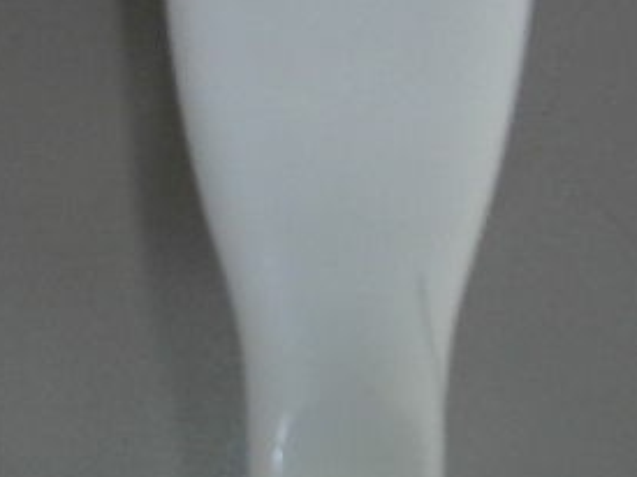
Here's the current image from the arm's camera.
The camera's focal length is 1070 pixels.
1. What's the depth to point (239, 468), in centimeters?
Roughly 23.5 cm.
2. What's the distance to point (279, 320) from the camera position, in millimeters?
Close to 172 mm.
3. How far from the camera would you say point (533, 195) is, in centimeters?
21.4 cm, roughly.
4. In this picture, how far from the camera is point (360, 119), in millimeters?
166 mm from the camera.
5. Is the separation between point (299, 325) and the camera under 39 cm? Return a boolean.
True
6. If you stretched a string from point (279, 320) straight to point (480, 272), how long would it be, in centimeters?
I get 6.3 cm.
